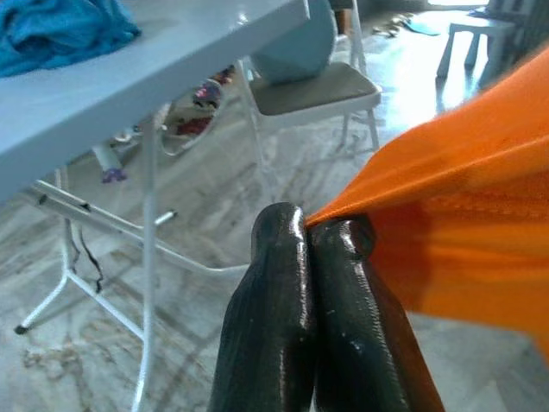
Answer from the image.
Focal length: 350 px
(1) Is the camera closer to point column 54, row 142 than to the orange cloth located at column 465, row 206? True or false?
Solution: False
